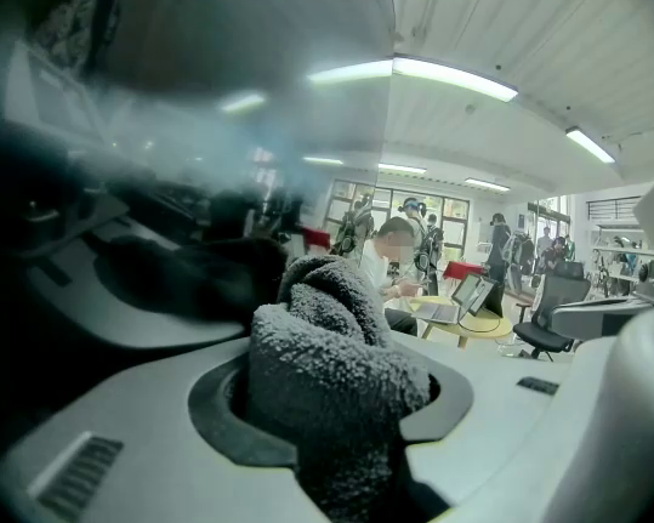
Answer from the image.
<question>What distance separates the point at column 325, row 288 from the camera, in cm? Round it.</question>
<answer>10 centimeters</answer>
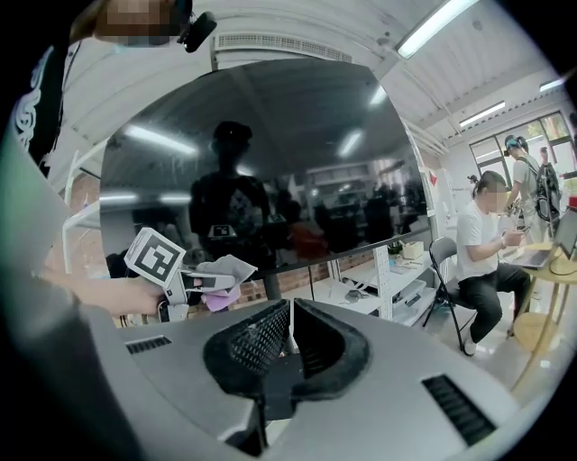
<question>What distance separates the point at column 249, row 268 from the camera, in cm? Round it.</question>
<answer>28 centimeters</answer>
